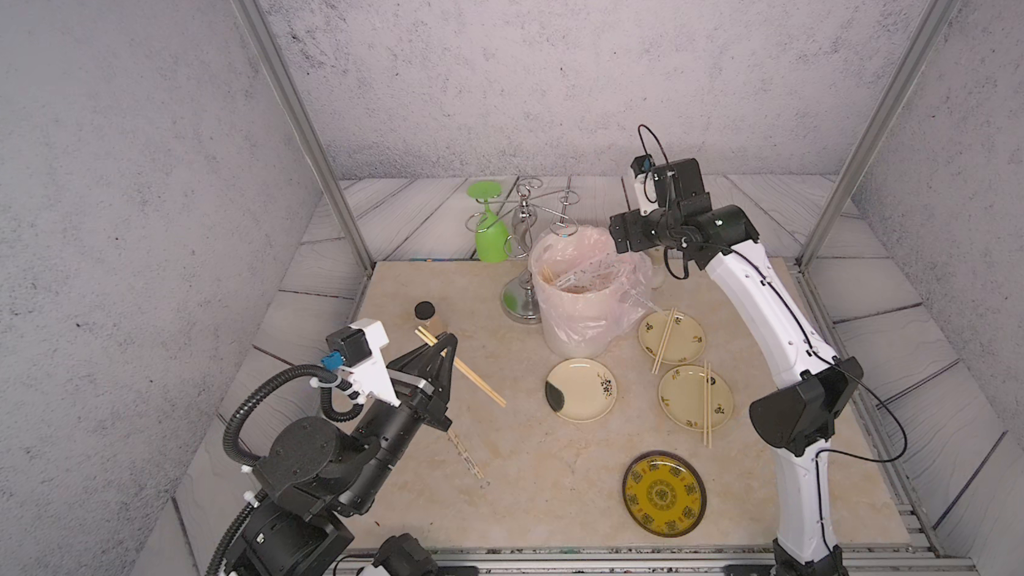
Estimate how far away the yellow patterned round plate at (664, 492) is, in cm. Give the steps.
Physical span ≈ 14.8 cm
Opposite edges: (636, 521), (692, 464)
Span in pixels = √((692 - 636)² + (521 - 464)²) = 80 px
Focal length ≈ 460 px
Distance from the camera = focal length · physical span / span in pixels = 460 · 14.8 / 80 = 85.1 cm
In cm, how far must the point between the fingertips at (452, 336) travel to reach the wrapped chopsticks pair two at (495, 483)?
43.2
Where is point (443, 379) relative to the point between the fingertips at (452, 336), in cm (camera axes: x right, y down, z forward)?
-0.6, 4.9, -2.1
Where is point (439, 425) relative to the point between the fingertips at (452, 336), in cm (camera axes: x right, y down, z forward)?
0.1, 9.0, -6.3
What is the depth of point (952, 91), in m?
0.800
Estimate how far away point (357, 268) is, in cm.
124.2
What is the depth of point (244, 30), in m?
0.805
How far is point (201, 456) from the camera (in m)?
0.694
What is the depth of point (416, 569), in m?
0.648
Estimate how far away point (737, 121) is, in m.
0.979
